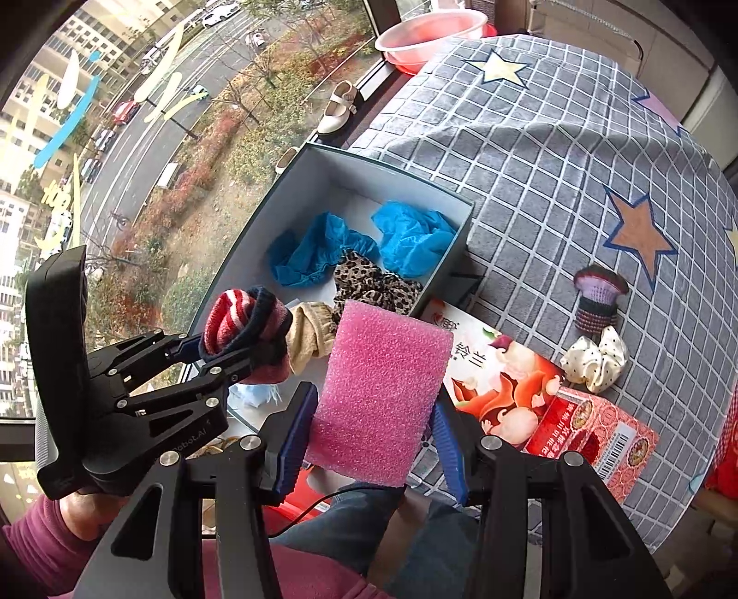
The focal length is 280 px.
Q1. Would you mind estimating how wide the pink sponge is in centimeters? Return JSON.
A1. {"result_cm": 4.2}

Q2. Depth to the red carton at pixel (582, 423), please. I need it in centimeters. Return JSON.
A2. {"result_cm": 14.5}

